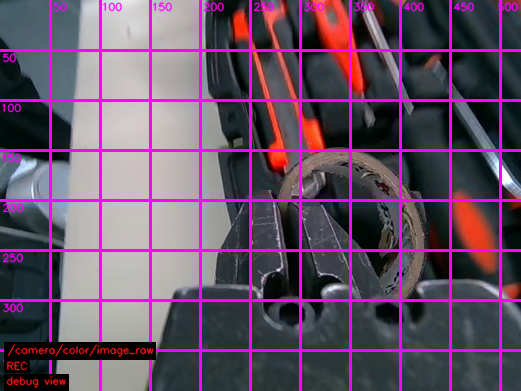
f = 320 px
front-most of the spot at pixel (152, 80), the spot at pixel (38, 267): the spot at pixel (152, 80)
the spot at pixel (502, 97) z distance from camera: 0.130 m
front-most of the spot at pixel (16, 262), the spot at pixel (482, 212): the spot at pixel (482, 212)
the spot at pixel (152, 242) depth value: 0.175 m
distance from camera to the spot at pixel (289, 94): 0.157 m
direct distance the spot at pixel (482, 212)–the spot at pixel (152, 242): 0.152 m
